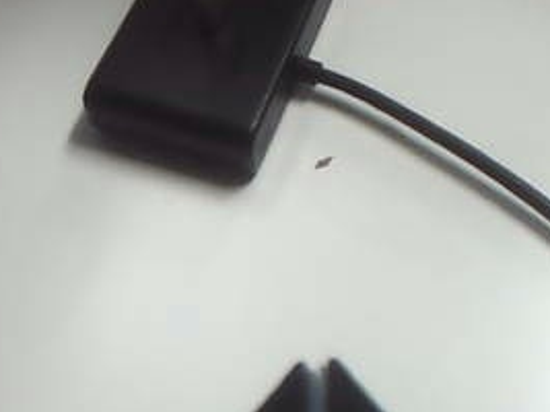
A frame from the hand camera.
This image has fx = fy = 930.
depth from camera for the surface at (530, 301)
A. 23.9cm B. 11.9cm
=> A
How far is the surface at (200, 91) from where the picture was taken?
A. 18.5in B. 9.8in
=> B
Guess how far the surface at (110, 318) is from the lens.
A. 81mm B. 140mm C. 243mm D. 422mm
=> C
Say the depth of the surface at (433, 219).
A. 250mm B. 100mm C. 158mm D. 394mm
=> A
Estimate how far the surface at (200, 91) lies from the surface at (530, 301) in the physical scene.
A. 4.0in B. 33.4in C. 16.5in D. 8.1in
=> A
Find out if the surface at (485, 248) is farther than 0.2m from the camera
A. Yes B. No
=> A
